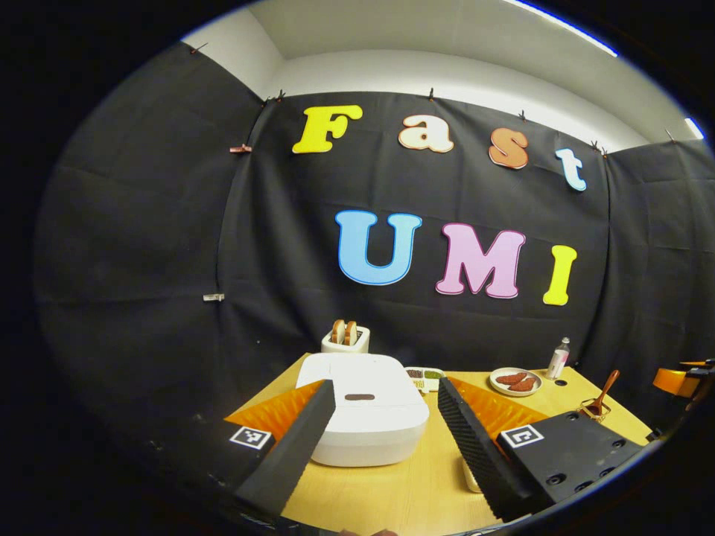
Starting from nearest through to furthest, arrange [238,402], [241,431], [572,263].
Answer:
1. [241,431]
2. [572,263]
3. [238,402]

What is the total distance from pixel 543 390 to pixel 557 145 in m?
1.234

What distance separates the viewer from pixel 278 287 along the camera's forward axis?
96.0 centimetres

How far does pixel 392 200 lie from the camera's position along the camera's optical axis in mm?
895

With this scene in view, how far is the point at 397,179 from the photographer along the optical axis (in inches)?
34.93

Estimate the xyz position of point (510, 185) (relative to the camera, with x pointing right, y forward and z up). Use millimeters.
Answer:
(621, 781, 396)

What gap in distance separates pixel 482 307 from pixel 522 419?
866 mm

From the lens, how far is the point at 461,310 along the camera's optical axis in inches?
33.11

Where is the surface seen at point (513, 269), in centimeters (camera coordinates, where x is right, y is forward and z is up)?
(61.1, 79.2, -0.5)

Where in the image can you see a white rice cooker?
(366,417)

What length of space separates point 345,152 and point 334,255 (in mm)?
513

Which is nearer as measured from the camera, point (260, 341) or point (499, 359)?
point (499, 359)

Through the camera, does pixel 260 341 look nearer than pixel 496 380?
No

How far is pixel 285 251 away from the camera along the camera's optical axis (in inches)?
36.88

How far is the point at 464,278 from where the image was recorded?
2.769 ft

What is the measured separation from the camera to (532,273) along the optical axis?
0.772 m

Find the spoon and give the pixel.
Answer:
(596,404)

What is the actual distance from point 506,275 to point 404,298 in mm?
428

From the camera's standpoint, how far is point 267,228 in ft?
3.105
